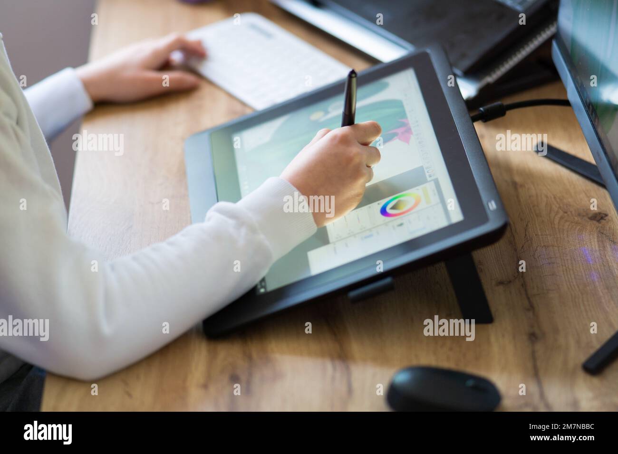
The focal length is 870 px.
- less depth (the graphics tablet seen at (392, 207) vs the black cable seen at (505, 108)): the graphics tablet
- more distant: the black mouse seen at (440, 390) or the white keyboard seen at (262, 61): the white keyboard
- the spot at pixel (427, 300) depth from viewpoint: 95.3 cm
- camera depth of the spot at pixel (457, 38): 118.9 cm
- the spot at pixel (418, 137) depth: 97.7 cm
